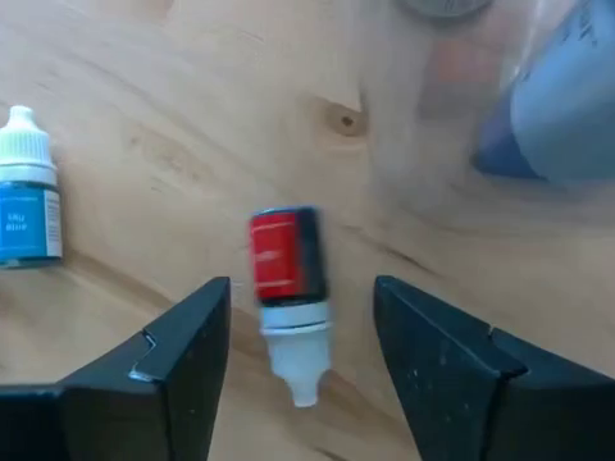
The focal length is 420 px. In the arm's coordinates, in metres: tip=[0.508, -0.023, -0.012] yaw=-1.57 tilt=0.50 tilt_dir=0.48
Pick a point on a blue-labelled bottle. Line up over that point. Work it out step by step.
Blue-labelled bottle: pixel (24, 192)
Spot straight below the gripper: (313, 300)
Gap right in the picture ~ -0.072 m
Gap up in the picture ~ 0.028 m
Picture right, in the arm's axes = (cos(yaw), sin(yaw)) = (cos(-1.57), sin(-1.57)) = (0.001, -1.000)
Picture up, in the arm's axes = (-sin(yaw), cos(yaw)) = (1.000, 0.001)
Move = gap right * picture right + gap up * picture up = -0.072 * (0.001, -1.000) + 0.028 * (1.000, 0.001) = (0.028, 0.072) m
New position = tip + move = (0.508, -0.023) + (0.028, 0.072) = (0.536, 0.049) m
Distance to move = sqrt(0.028**2 + 0.072**2) = 0.077 m
Lined up already (within 0.02 m)? 0.077 >= 0.02, so no
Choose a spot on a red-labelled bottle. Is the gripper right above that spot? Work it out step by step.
Red-labelled bottle: pixel (286, 261)
Spot straight below the gripper: (313, 300)
Gap right in the picture ~ -0.003 m
Gap up in the picture ~ 0.010 m
Picture right, in the arm's axes = (cos(yaw), sin(yaw)) = (cos(-1.57), sin(-1.57)) = (0.001, -1.000)
Picture up, in the arm's axes = (-sin(yaw), cos(yaw)) = (1.000, 0.001)
Move = gap right * picture right + gap up * picture up = -0.003 * (0.001, -1.000) + 0.010 * (1.000, 0.001) = (0.010, 0.003) m
New position = tip + move = (0.508, -0.023) + (0.010, 0.003) = (0.518, -0.020) m
Distance to move = sqrt(0.010**2 + 0.003**2) = 0.010 m
Lined up (within 0.02 m)? 0.010 < 0.02, so yes
